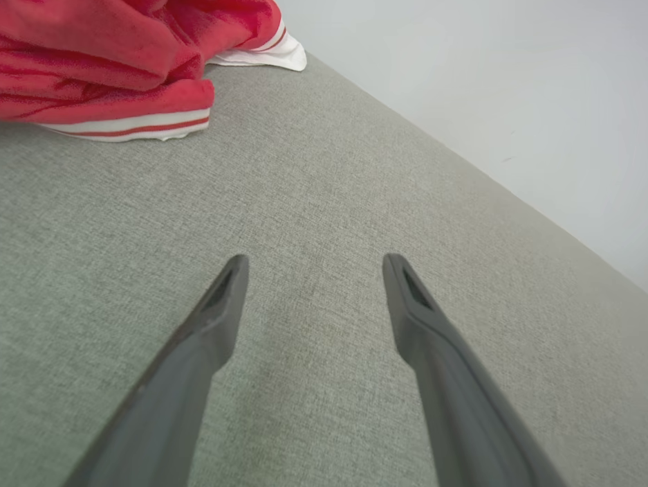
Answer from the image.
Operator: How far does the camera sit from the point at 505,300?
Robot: The depth is 247 mm.
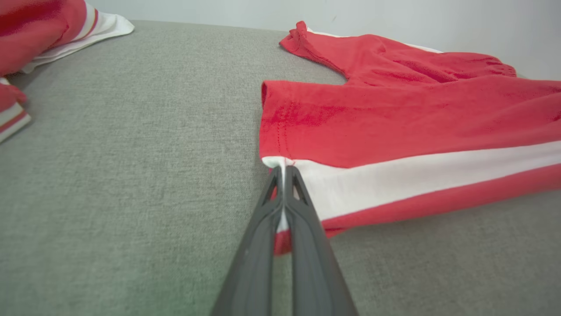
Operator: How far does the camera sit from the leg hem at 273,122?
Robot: The depth is 154 mm.
